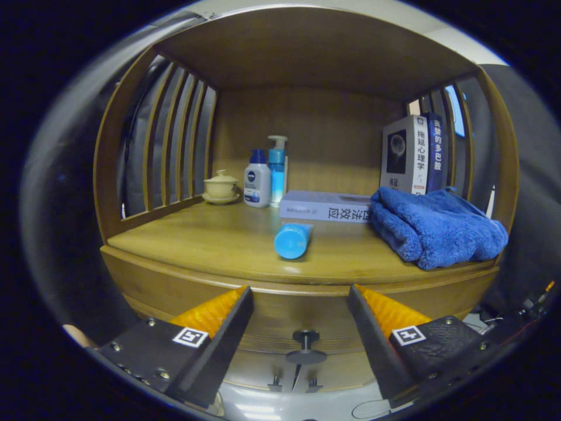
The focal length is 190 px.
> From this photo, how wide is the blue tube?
Approx. 3.2 cm.
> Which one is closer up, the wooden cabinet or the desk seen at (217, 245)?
The wooden cabinet.
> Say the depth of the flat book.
Approx. 32.5 cm.
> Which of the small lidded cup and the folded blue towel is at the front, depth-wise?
The folded blue towel.
